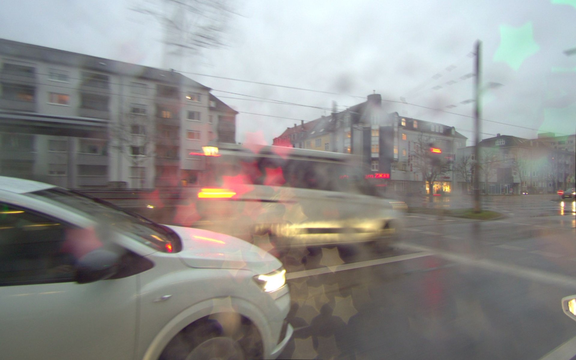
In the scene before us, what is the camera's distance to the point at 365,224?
6189 millimetres

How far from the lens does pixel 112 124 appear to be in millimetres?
37007

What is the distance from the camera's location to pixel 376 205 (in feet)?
20.8

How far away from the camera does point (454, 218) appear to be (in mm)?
12458

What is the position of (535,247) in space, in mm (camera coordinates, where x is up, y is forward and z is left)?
(-1462, 6861, -5694)

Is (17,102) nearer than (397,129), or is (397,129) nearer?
(17,102)

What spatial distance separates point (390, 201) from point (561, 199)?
141ft

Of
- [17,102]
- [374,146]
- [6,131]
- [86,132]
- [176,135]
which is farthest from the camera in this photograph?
[374,146]

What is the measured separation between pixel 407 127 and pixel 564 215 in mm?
33428

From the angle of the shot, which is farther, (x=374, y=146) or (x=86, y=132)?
(x=374, y=146)

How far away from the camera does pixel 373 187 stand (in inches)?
251

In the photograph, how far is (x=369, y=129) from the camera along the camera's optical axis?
59.5 meters

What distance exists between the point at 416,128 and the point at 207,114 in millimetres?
45087

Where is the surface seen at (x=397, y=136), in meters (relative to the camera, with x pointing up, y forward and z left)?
(8.91, 60.75, -21.96)

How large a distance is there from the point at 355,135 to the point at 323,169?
2220 inches

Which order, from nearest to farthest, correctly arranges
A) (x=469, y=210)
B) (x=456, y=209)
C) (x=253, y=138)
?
(x=253, y=138) → (x=469, y=210) → (x=456, y=209)

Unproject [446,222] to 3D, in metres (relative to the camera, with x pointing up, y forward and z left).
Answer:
(-1.47, 11.30, -6.00)

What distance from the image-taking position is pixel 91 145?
134 ft

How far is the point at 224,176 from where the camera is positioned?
4763mm

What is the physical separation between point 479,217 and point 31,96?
45065 mm

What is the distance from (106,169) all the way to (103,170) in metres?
0.51

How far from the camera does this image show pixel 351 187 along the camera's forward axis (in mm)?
5948

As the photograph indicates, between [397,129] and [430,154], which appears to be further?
[397,129]
